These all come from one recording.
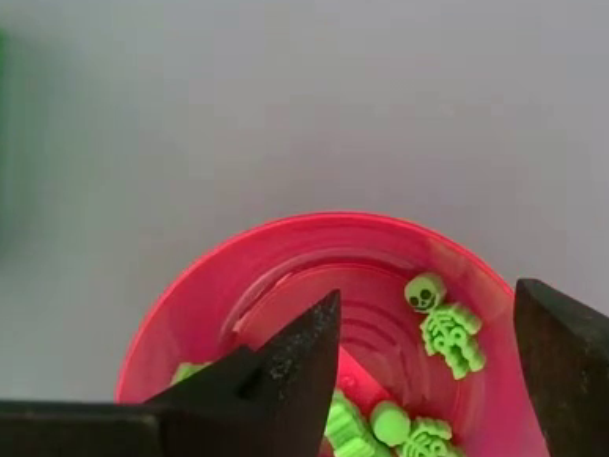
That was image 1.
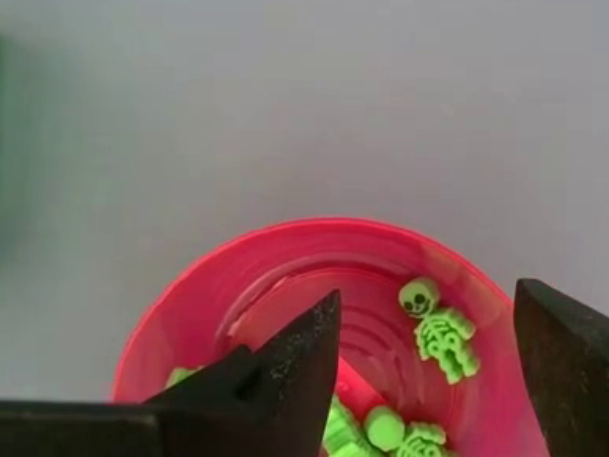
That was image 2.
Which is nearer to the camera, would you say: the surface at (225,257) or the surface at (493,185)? the surface at (225,257)
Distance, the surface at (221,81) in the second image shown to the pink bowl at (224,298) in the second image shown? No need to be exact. 3 inches
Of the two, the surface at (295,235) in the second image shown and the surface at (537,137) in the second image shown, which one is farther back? the surface at (537,137) in the second image shown
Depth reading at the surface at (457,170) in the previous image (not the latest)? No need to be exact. 7 inches
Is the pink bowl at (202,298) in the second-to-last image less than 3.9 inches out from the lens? no
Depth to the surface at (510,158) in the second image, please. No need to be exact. 7 inches
